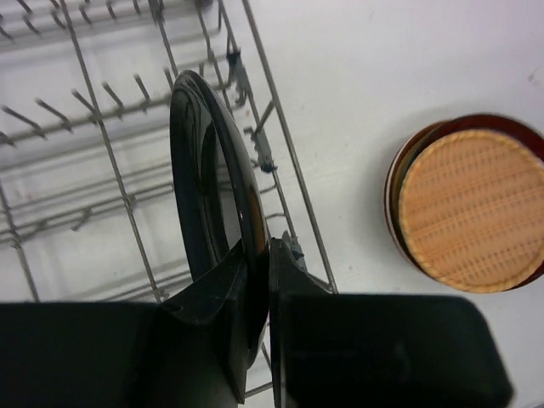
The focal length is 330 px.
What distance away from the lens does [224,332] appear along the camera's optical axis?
0.228ft

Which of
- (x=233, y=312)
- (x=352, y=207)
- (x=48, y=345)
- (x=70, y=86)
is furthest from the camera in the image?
(x=352, y=207)

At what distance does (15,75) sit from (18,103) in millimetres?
28

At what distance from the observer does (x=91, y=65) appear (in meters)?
0.347

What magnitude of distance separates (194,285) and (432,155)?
1.104ft

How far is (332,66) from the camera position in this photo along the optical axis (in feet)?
1.374

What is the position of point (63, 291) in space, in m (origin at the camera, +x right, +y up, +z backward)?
(-0.226, -0.090, -0.352)

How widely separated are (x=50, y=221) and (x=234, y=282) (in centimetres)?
34.4

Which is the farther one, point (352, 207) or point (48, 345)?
point (352, 207)

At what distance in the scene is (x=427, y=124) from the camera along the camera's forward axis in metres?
0.440

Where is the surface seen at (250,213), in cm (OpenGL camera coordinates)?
(-0.8, -0.2, -11.4)

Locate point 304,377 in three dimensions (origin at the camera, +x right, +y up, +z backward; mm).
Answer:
(3, -16, -31)

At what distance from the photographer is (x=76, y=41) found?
340 mm

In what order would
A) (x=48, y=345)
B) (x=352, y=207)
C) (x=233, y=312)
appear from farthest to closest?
(x=352, y=207)
(x=233, y=312)
(x=48, y=345)

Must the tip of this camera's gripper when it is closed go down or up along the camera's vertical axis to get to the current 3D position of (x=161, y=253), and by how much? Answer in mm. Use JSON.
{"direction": "down", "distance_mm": 34}

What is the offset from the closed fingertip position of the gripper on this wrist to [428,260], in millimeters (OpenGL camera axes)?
(169, -39, -200)

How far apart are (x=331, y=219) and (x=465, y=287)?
0.529 feet

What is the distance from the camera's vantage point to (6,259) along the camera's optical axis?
34.2 cm

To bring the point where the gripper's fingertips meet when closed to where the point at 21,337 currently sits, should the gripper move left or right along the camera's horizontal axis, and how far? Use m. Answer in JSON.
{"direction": "left", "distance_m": 0.019}

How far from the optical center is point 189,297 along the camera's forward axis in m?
0.082

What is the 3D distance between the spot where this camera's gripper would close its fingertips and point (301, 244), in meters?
0.255

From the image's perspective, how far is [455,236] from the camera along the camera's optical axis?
0.355 meters

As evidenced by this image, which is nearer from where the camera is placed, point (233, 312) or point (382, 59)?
point (233, 312)

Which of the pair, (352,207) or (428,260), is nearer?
(428,260)

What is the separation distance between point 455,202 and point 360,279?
0.140 m

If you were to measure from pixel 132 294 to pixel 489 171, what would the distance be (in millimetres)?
415

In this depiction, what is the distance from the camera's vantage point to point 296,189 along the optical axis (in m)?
0.402
